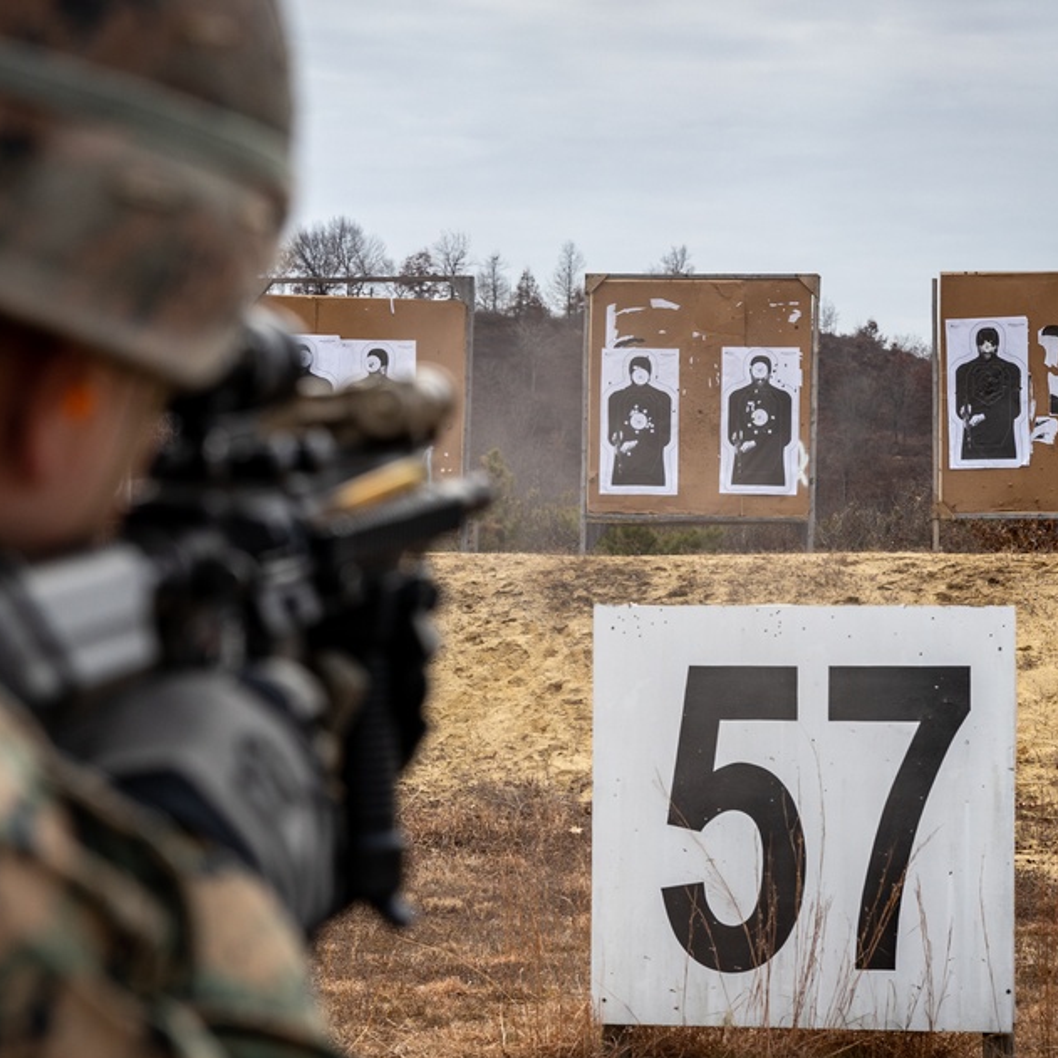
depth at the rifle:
163 cm
